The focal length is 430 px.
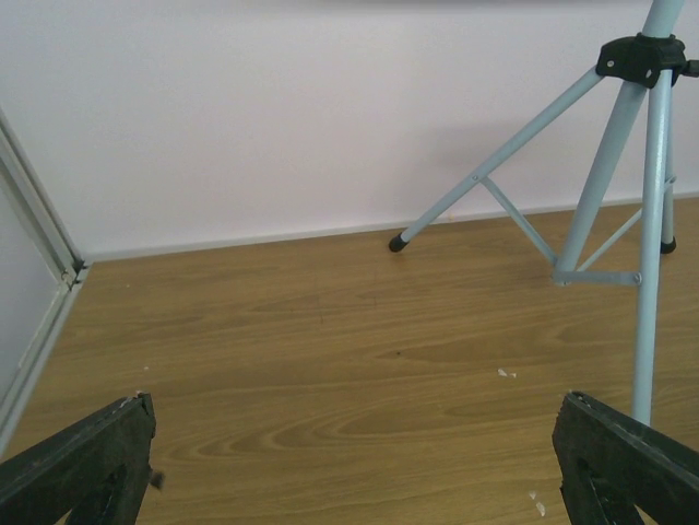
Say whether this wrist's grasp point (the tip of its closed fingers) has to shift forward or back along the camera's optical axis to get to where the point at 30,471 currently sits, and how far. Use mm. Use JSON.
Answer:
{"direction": "back", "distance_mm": 33}

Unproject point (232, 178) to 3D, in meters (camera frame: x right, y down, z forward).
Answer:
(-0.151, -0.115, 0.557)

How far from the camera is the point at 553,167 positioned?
0.62 metres

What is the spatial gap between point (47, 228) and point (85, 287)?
3.66 inches

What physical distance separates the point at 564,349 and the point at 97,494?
451 millimetres

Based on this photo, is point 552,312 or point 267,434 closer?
point 267,434

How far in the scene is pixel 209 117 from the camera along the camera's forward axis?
504 mm

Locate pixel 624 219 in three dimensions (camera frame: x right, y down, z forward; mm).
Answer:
(402, -69, 617)

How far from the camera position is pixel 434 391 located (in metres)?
0.41

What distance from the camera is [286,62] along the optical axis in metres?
0.48

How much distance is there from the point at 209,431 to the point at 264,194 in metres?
0.32

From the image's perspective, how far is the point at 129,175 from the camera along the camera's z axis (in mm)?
532

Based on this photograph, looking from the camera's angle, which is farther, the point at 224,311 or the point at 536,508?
the point at 224,311

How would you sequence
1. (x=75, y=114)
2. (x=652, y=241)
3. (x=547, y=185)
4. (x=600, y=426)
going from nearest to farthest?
(x=600, y=426), (x=652, y=241), (x=75, y=114), (x=547, y=185)

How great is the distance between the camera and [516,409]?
0.39 metres

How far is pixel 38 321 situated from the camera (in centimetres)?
51.3

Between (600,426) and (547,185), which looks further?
(547,185)

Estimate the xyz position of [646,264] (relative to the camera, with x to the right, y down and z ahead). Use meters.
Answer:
(0.227, -0.002, 0.322)

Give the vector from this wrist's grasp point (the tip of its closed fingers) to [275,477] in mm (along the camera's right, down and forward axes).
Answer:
(-59, 137, 252)

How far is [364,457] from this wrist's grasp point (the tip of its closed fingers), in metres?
0.29

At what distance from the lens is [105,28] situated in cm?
43.2

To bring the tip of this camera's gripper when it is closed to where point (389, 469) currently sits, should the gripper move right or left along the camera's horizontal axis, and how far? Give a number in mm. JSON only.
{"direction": "right", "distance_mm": 33}

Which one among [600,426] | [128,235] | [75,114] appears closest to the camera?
[600,426]

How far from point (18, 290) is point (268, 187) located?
315mm

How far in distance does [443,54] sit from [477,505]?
46.7 centimetres

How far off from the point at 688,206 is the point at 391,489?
0.63 m

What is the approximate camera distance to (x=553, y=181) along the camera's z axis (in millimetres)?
636
